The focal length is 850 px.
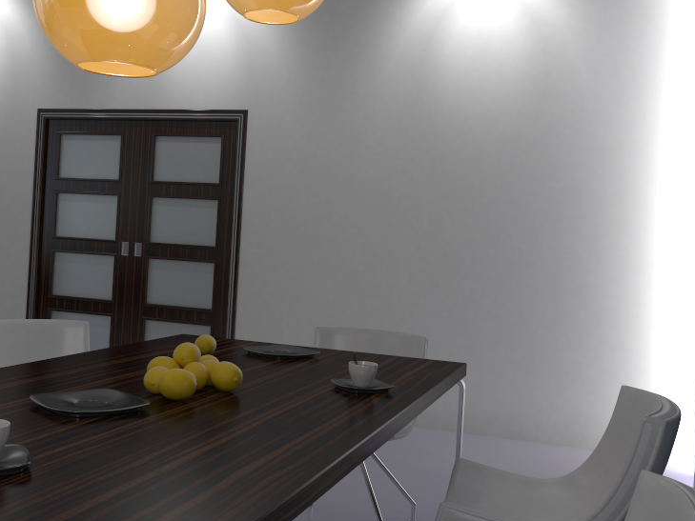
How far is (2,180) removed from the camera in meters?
6.50

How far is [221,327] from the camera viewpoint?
235 inches

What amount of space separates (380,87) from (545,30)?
1098 millimetres

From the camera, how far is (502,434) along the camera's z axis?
538cm

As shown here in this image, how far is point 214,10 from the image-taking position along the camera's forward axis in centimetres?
595

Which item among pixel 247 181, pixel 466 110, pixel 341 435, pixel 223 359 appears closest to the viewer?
pixel 341 435

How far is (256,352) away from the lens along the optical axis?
9.33 ft

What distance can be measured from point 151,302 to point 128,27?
4696mm

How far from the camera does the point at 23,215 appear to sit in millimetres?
6440

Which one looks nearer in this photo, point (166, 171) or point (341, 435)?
point (341, 435)

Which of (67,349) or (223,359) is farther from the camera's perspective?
(67,349)

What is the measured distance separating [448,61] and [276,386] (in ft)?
12.0

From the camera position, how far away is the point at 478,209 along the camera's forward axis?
17.8 ft

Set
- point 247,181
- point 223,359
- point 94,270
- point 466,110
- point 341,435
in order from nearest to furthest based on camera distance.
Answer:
1. point 341,435
2. point 223,359
3. point 466,110
4. point 247,181
5. point 94,270

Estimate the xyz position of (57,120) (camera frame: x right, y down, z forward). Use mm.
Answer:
(-2215, -1071, 6369)

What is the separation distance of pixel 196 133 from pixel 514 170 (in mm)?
2258

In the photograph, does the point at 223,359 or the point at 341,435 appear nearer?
the point at 341,435

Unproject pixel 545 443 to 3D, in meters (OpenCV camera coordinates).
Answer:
(1.23, 1.13, 5.30)

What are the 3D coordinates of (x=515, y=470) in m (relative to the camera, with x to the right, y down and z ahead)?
(0.90, 1.13, 4.61)

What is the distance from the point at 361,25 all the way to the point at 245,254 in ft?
5.76

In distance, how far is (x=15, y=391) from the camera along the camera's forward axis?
2.01 meters

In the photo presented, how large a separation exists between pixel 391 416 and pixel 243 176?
4083 millimetres

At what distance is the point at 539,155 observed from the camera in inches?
209
